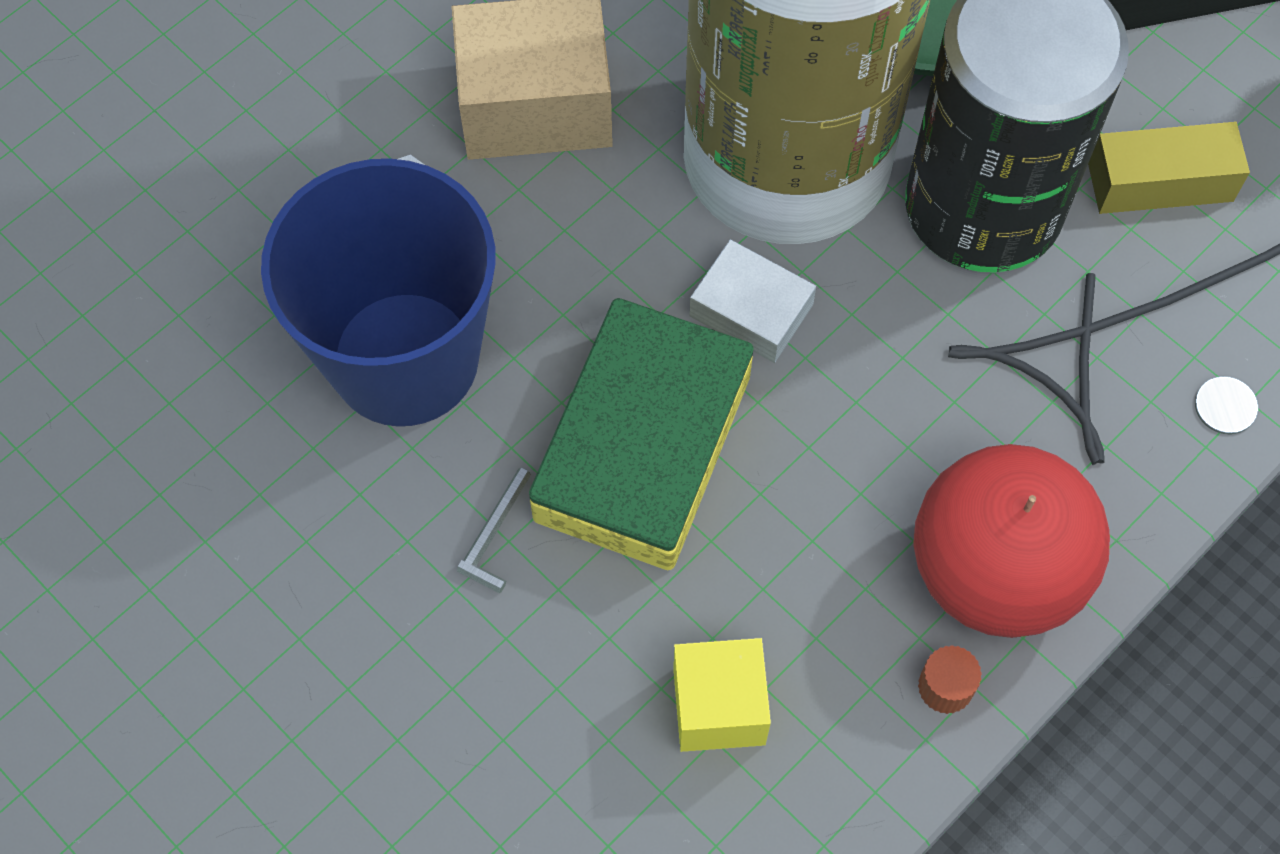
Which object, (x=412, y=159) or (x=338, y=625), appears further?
(x=412, y=159)

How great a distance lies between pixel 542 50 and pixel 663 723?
275 mm

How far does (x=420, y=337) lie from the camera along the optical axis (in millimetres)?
772

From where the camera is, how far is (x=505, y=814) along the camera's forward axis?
0.70 meters

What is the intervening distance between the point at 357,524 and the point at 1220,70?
41.4 cm

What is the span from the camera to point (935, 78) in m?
0.71

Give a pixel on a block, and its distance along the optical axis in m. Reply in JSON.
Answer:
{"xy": [752, 300], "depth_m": 0.762}

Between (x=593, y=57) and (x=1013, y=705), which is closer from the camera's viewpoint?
(x=1013, y=705)

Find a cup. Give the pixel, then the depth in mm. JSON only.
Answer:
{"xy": [384, 285], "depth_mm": 772}

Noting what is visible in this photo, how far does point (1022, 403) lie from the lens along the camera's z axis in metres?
0.76

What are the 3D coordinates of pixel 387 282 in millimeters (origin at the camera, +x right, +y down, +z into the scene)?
(-101, -58, 771)

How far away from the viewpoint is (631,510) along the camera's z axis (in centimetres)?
71.6

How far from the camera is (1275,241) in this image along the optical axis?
2.600 feet

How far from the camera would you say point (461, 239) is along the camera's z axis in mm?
729

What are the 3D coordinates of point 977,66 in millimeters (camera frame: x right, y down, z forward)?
(120, -128, 682)

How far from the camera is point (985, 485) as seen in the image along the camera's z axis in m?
0.68

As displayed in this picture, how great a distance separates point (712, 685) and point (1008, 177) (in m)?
0.22

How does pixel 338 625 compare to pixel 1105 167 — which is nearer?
pixel 338 625
